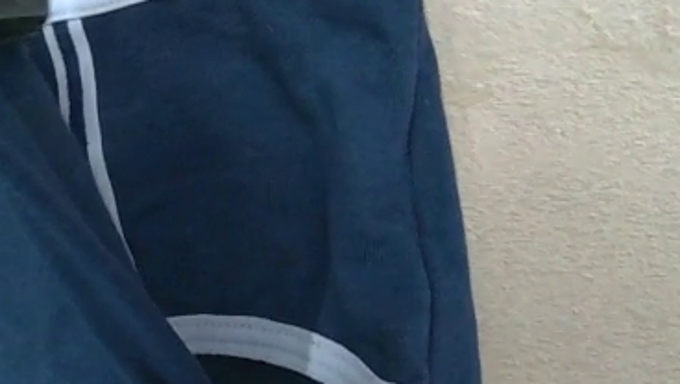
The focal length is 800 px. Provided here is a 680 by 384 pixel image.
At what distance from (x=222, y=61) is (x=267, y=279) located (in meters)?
0.043

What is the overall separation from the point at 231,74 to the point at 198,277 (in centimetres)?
4.1

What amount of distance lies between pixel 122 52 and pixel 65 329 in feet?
0.188

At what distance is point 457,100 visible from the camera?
6.02 inches

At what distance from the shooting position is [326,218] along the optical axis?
0.155 m

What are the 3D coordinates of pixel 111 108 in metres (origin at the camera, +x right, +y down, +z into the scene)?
(-0.046, -0.017, 0.161)

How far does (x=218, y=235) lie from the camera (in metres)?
0.160

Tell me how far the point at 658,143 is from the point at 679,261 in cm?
2.1

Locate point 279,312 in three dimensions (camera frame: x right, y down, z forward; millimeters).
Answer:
(-12, 24, 159)

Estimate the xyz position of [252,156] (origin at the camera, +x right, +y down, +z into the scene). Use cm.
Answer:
(-1.7, -0.7, 15.7)

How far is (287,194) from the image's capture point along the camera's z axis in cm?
15.7

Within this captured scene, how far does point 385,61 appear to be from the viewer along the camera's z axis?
0.492 feet

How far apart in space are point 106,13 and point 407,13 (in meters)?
0.059

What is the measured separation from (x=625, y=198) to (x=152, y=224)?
0.295 feet

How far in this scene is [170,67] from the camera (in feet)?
0.520

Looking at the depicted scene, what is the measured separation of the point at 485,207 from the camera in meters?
0.153

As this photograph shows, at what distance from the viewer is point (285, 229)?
0.516 ft

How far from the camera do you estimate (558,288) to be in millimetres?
152
